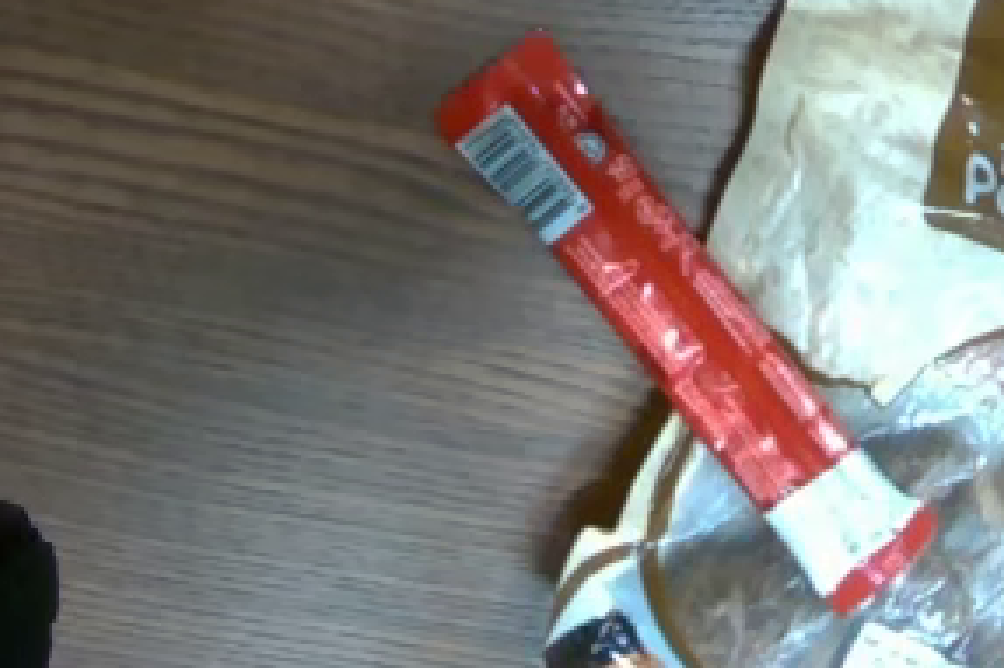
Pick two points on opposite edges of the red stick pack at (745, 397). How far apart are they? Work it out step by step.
Physical size ~ 15.5 cm
Opposite edges: (484, 73), (890, 577)
Apparent size = sqrt((890 - 484)**2 + (577 - 73)**2) = 647 px
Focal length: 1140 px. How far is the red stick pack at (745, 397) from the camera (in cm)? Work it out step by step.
Distance from the camera = focal length * physical size / apparent size = 1140 * 15.5 / 647 = 27.3 cm
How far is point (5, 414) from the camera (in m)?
0.272
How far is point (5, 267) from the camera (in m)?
0.264
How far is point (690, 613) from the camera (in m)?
0.282
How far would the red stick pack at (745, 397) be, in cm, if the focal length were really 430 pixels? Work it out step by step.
Distance from the camera = focal length * physical size / apparent size = 430 * 15.5 / 647 = 10.3 cm
